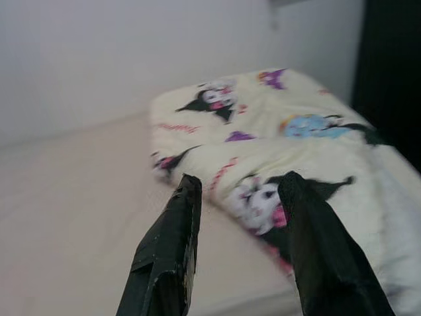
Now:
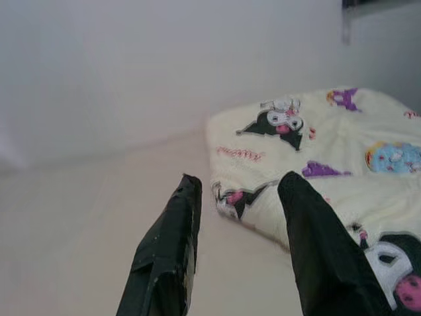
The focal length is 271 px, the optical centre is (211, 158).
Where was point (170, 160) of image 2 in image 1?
[117, 138]
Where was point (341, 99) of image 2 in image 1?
[270, 79]
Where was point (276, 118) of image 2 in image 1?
[212, 97]
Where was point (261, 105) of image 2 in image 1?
[200, 86]
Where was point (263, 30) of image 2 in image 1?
[199, 16]
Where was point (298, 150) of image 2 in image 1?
[227, 123]
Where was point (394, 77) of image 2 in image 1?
[318, 60]
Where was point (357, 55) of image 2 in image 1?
[285, 41]
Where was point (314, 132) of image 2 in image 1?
[244, 108]
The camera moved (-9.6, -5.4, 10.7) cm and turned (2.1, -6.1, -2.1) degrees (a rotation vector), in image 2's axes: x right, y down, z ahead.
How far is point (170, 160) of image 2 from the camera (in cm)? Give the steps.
In image 1: (117, 138)
Lens distortion: small
Corrected for the turn = (117, 138) rotated by (-2.1, 6.1, 2.1) degrees = (149, 146)
Shift in x = 149 - 170 = -21 px
Pixels from centre = 149 - 211 = -62 px
Depth = (focal length × move right - pixels from centre × move ahead) / shift = (271 × (-9.6) - (-62) × 10.7) / (-21) = (-2601.6 - (-663.4)) / (-21) = -1938.2 / (-21) = 92.3 cm
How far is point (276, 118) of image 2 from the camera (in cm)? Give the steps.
In image 1: (212, 97)
Lens distortion: small
Corrected for the turn = (212, 97) rotated by (-2.1, 6.1, 2.1) degrees = (243, 108)
Shift in x = 243 - 276 = -33 px
Pixels from centre = 243 - 211 = 32 px
Depth = (focal length × move right - pixels from centre × move ahead) / shift = (271 × (-9.6) - 32 × 10.7) / (-33) = (-2601.6 - 342.4) / (-33) = -2944 / (-33) = 89.2 cm
